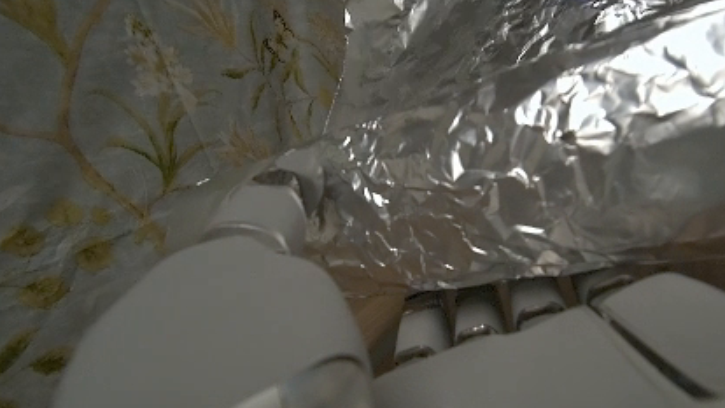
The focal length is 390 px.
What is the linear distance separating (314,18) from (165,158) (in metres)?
0.395

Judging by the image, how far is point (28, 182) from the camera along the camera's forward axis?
0.400 metres

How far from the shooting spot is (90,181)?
436mm

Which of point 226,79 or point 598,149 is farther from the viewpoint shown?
point 226,79

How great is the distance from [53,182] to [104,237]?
59 millimetres

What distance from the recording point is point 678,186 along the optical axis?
0.077 metres

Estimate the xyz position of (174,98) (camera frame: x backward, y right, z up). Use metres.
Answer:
(-0.519, -0.217, 0.112)

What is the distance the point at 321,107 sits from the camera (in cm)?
72.3

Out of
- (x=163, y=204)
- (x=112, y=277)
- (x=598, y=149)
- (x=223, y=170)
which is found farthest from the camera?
(x=223, y=170)

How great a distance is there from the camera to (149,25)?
515mm

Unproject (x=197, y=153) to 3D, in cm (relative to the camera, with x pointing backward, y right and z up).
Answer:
(-52.7, -19.7, 5.5)

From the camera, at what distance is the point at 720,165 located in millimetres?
73

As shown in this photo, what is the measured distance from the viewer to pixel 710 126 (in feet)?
0.240

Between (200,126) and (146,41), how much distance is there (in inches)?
3.83

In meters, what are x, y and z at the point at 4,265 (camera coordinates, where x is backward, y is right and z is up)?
(-0.380, -0.296, -0.050)

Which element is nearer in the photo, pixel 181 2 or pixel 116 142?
pixel 116 142

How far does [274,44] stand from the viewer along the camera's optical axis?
26.28 inches

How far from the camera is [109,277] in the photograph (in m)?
0.435

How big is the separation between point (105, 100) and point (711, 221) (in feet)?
1.708

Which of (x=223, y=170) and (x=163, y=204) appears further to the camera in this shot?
(x=223, y=170)

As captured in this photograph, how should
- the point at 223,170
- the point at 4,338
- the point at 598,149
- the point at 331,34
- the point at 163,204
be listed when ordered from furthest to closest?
the point at 331,34 → the point at 223,170 → the point at 163,204 → the point at 4,338 → the point at 598,149

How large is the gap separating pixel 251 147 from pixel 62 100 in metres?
0.205

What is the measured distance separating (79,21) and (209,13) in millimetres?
165
